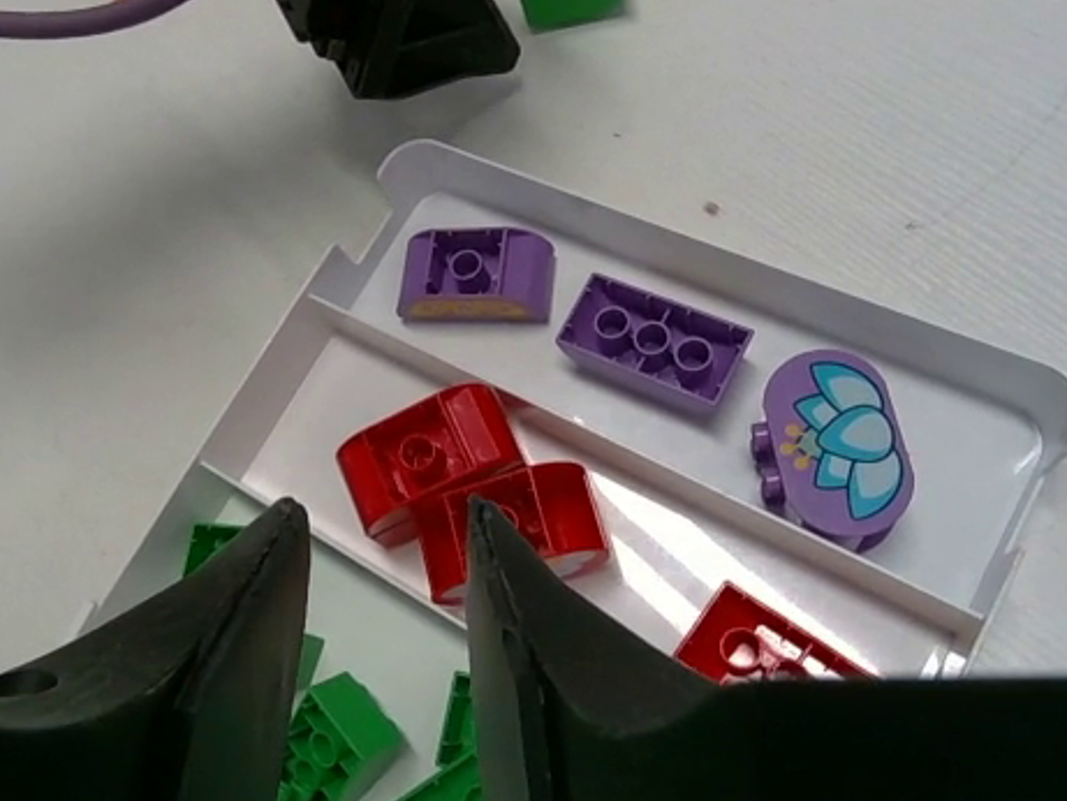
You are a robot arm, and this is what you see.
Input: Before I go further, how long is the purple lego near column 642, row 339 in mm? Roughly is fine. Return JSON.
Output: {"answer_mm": 62}
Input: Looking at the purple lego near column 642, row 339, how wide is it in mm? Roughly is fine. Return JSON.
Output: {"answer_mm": 36}
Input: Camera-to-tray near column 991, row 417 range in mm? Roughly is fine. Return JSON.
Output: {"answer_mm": 305}
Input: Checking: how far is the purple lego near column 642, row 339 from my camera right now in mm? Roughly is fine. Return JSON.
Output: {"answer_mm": 338}
